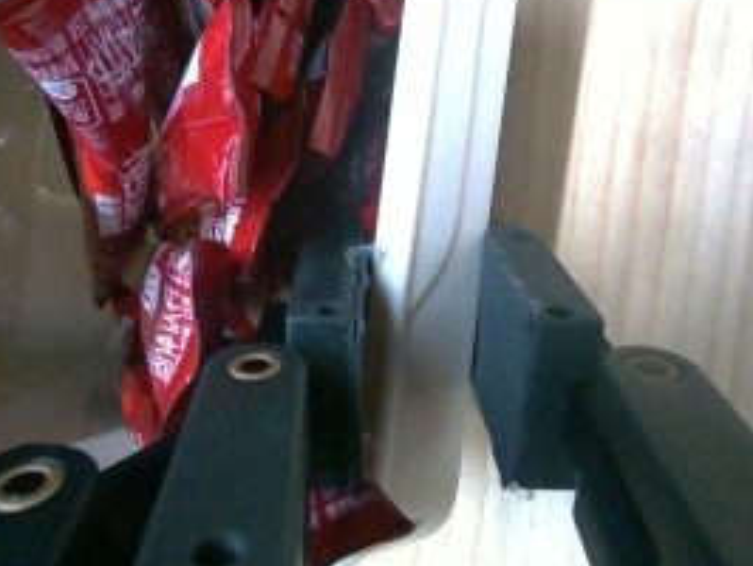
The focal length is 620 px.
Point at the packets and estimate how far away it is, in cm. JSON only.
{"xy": [185, 125], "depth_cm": 9.1}
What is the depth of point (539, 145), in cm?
14.6
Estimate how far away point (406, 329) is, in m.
0.09
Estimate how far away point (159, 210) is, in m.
0.10
